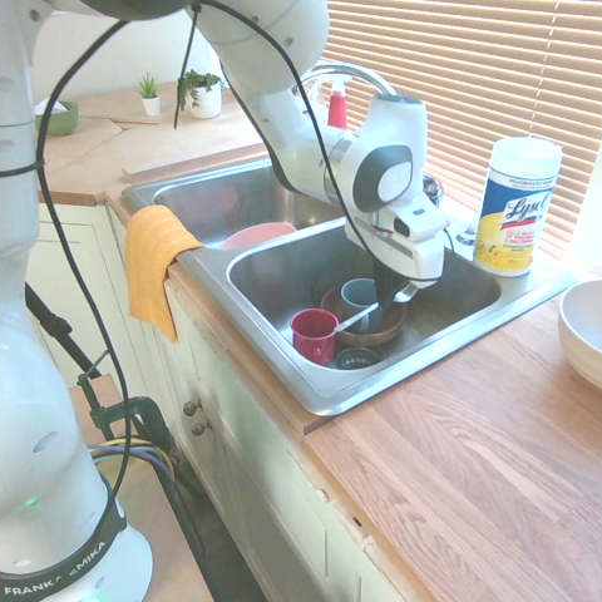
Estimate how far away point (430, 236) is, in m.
0.682
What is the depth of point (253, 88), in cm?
45.4
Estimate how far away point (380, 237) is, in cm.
75.7
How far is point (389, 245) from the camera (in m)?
0.744
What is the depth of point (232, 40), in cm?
39.3
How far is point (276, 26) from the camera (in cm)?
38.3
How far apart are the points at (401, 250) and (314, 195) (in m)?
0.164
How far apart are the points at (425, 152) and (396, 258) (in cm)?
16.1
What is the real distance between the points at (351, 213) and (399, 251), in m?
0.120
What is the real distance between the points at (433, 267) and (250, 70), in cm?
38.5
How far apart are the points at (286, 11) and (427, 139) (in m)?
0.314
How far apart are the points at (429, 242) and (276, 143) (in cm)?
24.7
